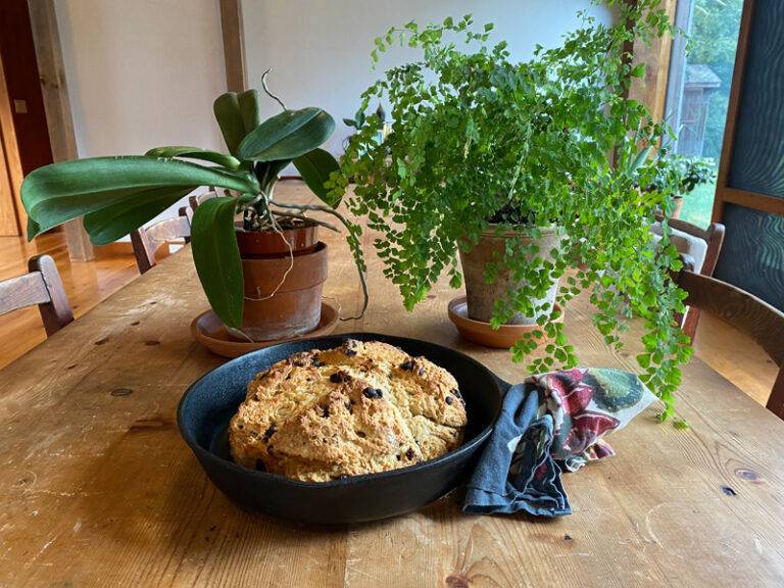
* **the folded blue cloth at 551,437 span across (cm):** 8.9
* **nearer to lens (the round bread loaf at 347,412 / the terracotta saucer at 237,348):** round bread loaf
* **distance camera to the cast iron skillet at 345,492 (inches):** 22.9
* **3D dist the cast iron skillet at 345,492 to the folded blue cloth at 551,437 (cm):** 19.5
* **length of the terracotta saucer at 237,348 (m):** 0.167
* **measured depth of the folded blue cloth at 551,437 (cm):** 67.8
